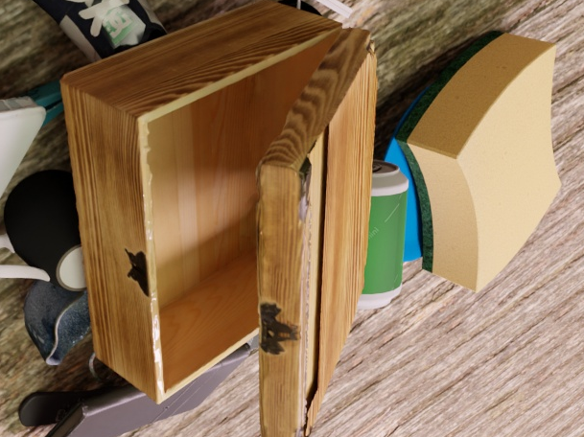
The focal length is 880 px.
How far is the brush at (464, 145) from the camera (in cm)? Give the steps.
Opposite edges: (469, 45), (479, 290)
Physical size across the line of sight: about 27.8 cm
Size in the image = sqrt((479 - 469)^2 + (290 - 45)^2) = 245 px
Distance from the camera = focal length * physical size / size in the image = 880 * 27.8 / 245 = 99.9 cm
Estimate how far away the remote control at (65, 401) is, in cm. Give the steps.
Opposite edges: (19, 404), (112, 389)
Physical size across the line of sight: about 10.3 cm
Size in the image = sqrt((112 - 19)^2 + (404 - 389)^2) = 94 px
Distance from the camera = focal length * physical size / size in the image = 880 * 10.3 / 94 = 96.4 cm
